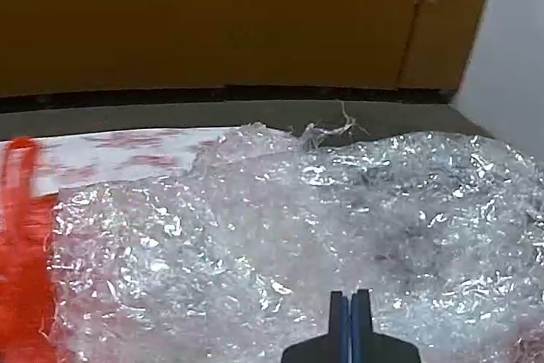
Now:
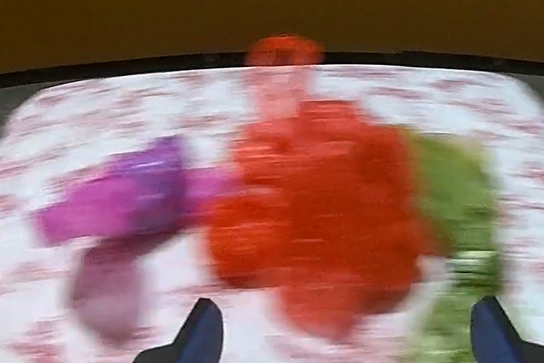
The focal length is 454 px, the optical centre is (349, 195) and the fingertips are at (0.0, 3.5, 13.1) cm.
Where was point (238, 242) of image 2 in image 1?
out of view
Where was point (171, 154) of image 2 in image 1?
out of view
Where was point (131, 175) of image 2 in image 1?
out of view
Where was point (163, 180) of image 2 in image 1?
out of view
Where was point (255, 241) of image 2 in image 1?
out of view
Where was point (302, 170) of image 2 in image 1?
[15, 270]
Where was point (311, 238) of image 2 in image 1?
[31, 324]
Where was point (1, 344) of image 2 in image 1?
out of view
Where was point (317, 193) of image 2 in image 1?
[28, 289]
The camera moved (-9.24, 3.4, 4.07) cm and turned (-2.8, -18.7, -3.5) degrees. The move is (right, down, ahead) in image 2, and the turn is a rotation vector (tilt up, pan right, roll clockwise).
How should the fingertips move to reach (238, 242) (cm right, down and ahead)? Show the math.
Match in image 1: out of view, so can't triangulate
Estimated depth ≈ 22.3 cm
Right of the camera ≈ -5.6 cm
Down from the camera ≈ 2.4 cm
Offset = (right, down, depth) − fingertips = (-5.6, 2.4, 22.3) − (0.0, 3.5, 13.1) = (-5.6, -1.1, 9.2) cm
Between the fingers? no
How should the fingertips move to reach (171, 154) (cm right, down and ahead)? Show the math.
Match in image 1: out of view, so can't triangulate
Estimated depth ≈ 25.1 cm
Right of the camera ≈ -10.4 cm
Down from the camera ≈ -2.4 cm
Offset = (right, down, depth) − fingertips = (-10.4, -2.4, 25.1) − (0.0, 3.5, 13.1) = (-10.4, -5.9, 12.0) cm
Between the fingers? no
